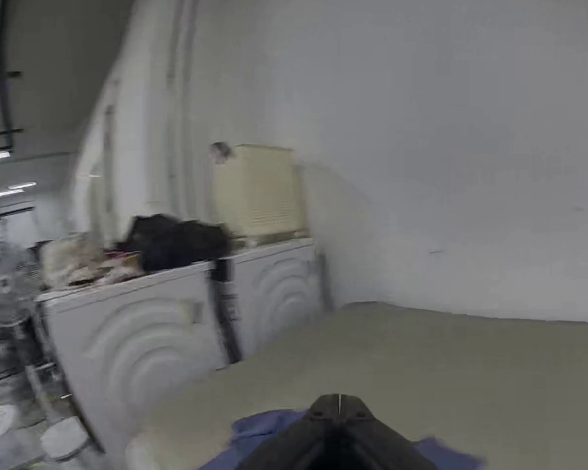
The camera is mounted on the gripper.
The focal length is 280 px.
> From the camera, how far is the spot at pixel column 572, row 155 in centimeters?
Maybe 69.7 cm.
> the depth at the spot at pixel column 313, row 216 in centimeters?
Looks like 161.1 cm.
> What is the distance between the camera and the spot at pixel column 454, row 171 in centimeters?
106.2 cm or so.
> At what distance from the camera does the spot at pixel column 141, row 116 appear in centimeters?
Looks like 164.3 cm.
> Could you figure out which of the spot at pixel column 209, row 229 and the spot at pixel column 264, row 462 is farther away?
It's the spot at pixel column 209, row 229.
